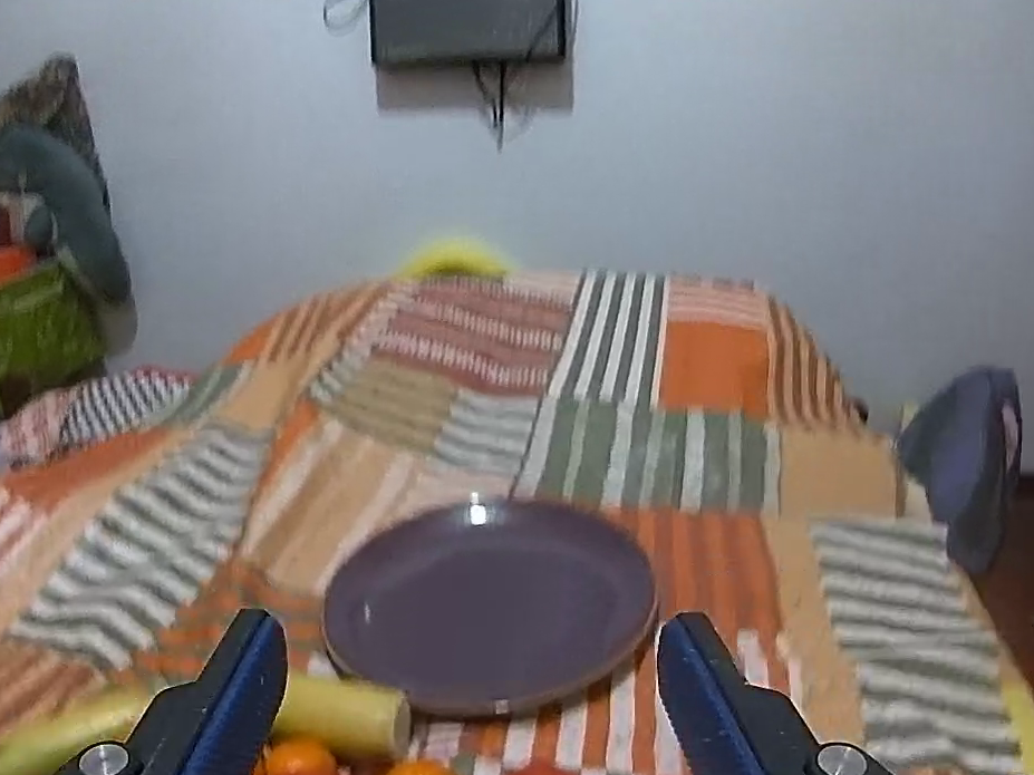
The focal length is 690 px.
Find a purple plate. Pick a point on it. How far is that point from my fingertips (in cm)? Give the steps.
Where the fingertips would meet: pixel (473, 646), depth ~ 12.9 cm
Purple plate: pixel (489, 616), depth ~ 38.2 cm
Forward = object depth - fingertip depth = 38.2 - 12.9 = 25.3 cm
Right of the fingertips ~ 1.1 cm
Down from the fingertips ~ 5.3 cm
Straight-line distance = sqrt(forward**2 + right**2 + down**2) = sqrt(25.3**2 + 1.1**2 + 5.3**2) = 25.9 cm
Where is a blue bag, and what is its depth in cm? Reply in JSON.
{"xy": [963, 454], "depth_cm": 116.6}
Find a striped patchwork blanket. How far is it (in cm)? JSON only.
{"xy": [712, 409], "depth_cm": 59.5}
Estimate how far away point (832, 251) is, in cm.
129.3
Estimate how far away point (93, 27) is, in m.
1.300
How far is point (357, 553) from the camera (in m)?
0.435
